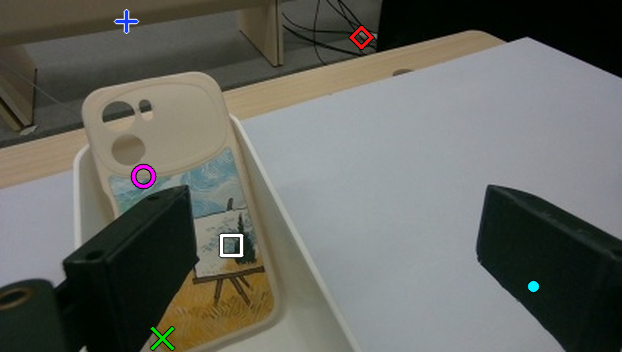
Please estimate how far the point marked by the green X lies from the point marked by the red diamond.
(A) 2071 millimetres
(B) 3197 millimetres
A
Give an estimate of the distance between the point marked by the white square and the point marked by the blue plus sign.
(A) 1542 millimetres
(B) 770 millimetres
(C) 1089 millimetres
A
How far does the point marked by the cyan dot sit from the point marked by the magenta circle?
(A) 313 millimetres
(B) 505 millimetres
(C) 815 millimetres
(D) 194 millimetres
D
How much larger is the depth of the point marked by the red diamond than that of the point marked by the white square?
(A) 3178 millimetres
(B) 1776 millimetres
B
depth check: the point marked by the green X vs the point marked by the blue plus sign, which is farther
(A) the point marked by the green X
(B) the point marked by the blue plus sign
B
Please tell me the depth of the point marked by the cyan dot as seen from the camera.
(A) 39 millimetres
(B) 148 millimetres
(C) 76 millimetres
C
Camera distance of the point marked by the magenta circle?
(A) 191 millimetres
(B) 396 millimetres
A
